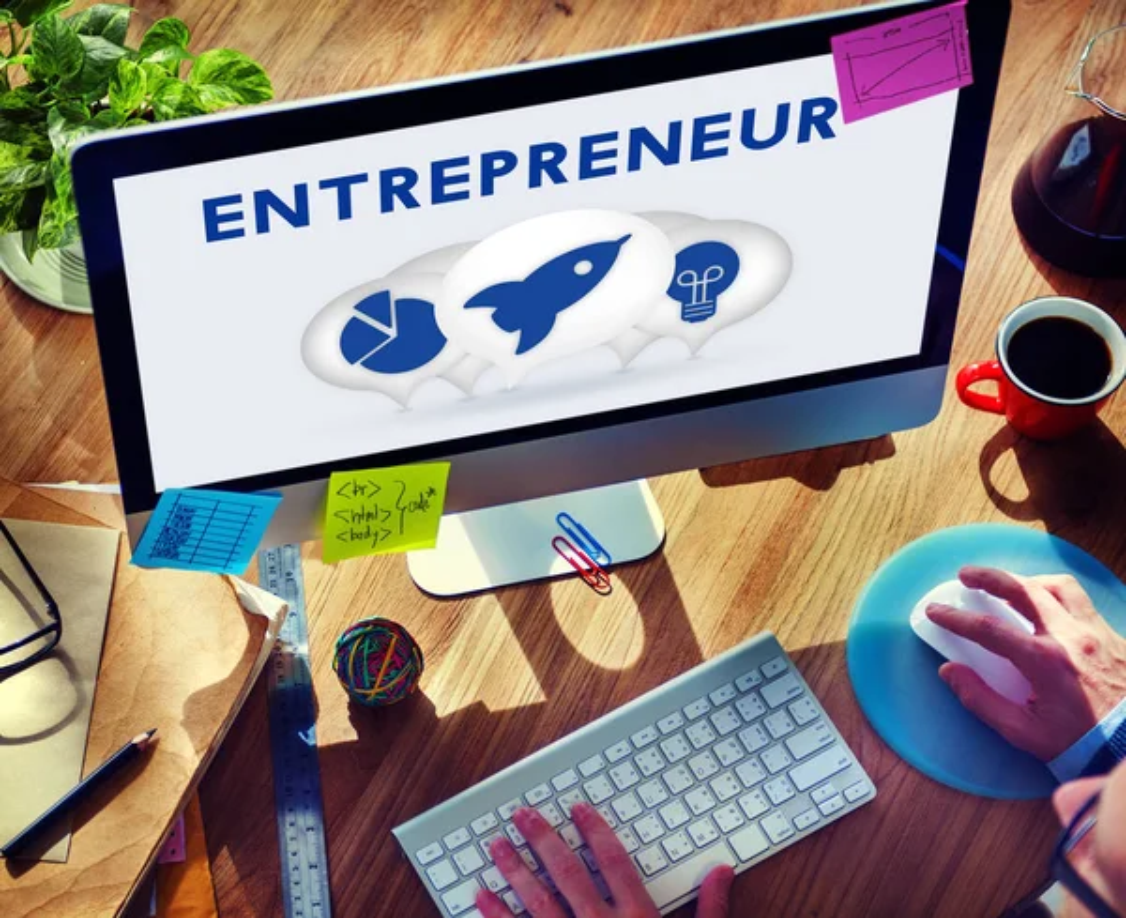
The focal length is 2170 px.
The span of the blue sticky note at pixel (205, 530) along its longest direction is 0.08 meters.
Judging from the image, the monitor stand at pixel (533, 535) is about 0.17 meters long.
Along its longest axis, the yellow sticky note at pixel (383, 509) measures 0.08 meters.
Width-wise, the computer mouse at pixel (967, 648) comes in at 0.05 meters.
The rubber band ball at pixel (378, 661) measures 0.06 meters across.
